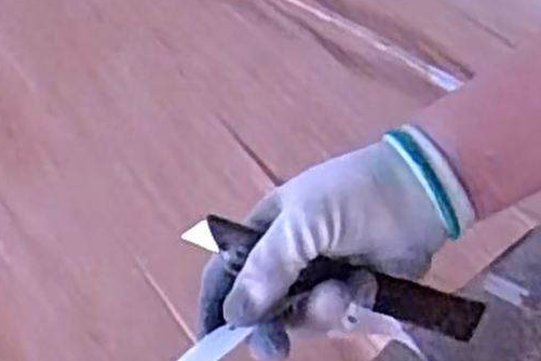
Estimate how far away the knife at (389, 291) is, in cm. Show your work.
Opposite edges: (212, 239), (478, 327)
True span parallel to the image plane ≈ 14.4 cm
Span in pixels = √((478 - 212)² + (327 - 239)²) = 280 px
Focal length ≈ 850 px
Depth = focal length × true span / span in pixels = 850 × 14.4 / 280 = 43.7 cm
